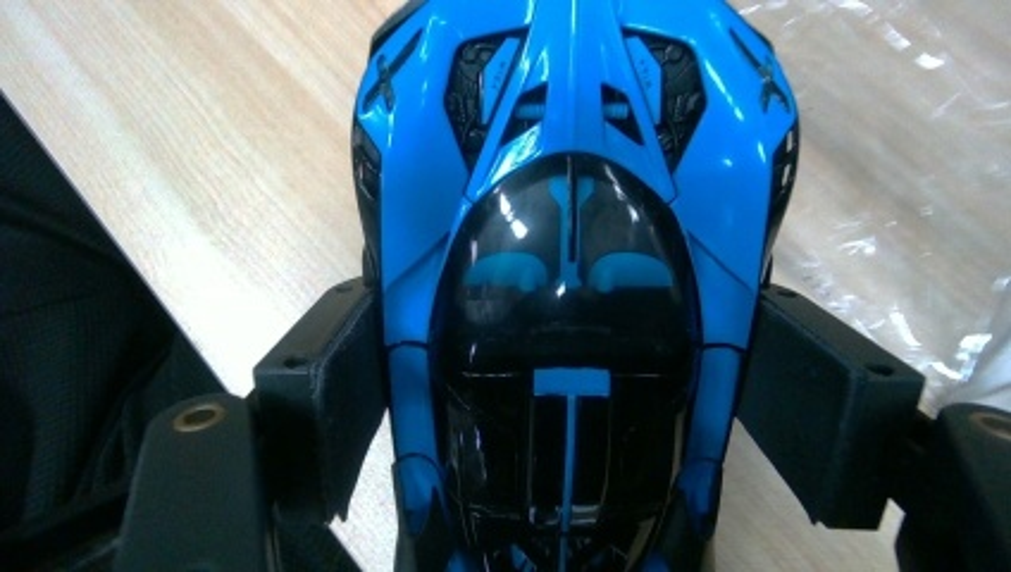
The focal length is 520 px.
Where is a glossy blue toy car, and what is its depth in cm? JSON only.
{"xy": [578, 141], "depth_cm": 7.1}
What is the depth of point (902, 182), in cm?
16.1
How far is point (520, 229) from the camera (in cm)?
7.2
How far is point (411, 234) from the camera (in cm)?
7.5
